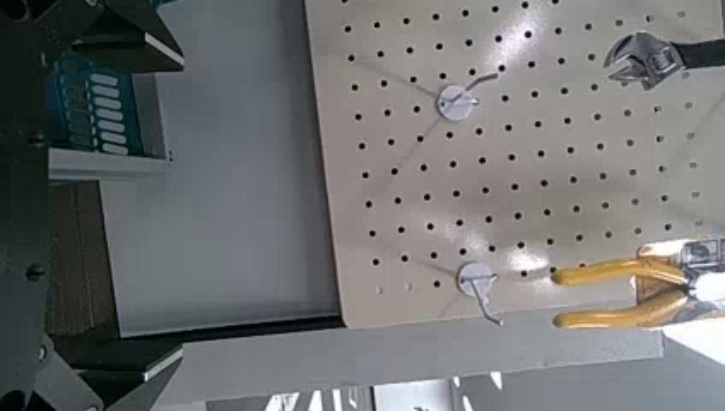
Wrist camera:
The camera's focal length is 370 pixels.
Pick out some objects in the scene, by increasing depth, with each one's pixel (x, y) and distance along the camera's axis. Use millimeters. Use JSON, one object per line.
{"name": "yellow-handled pliers", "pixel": [689, 285], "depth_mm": 274}
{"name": "beige pegboard", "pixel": [455, 132], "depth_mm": 362}
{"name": "white hook", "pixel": [476, 279], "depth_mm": 364}

